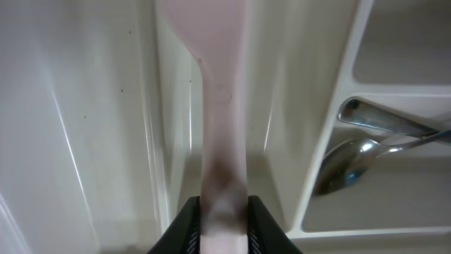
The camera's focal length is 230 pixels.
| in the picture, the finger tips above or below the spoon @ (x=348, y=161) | below |
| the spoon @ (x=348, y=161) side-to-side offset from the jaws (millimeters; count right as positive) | +92 |
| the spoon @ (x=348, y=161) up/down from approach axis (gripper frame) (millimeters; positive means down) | +25 |
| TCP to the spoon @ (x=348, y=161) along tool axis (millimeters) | 71 |
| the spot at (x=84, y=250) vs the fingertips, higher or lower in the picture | lower |
